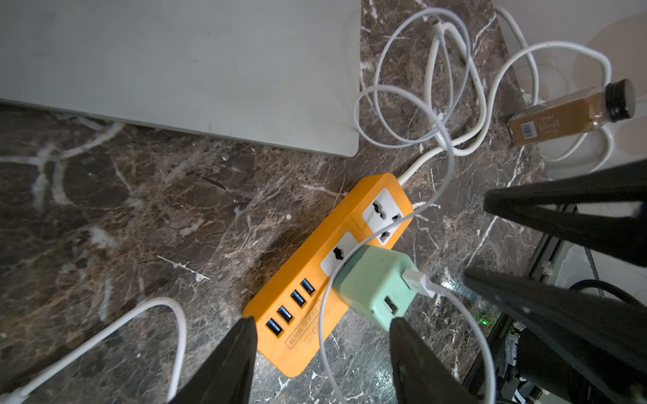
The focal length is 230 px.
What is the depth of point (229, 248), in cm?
16.3
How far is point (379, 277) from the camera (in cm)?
13.5
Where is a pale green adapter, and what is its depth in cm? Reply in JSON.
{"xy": [371, 288], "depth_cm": 13.3}
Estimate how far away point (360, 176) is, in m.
0.217
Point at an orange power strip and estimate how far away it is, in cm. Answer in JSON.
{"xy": [284, 307], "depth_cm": 14.8}
